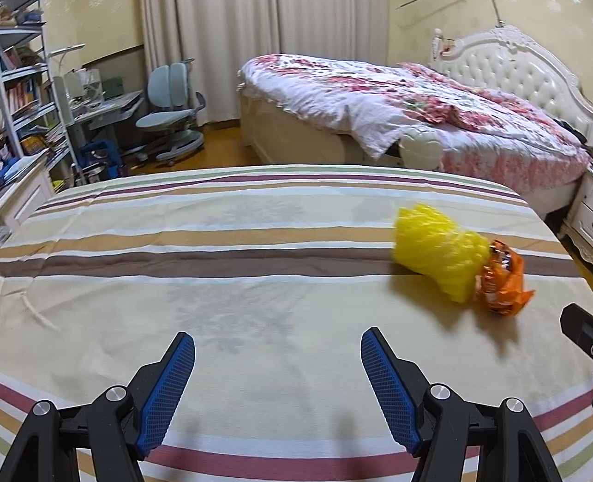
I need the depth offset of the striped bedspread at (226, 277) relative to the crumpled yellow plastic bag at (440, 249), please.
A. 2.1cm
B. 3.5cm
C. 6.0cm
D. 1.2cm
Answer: B
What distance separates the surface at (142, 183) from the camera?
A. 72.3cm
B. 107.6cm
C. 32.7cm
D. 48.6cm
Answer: C
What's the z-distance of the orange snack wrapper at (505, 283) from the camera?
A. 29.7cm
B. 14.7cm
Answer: B
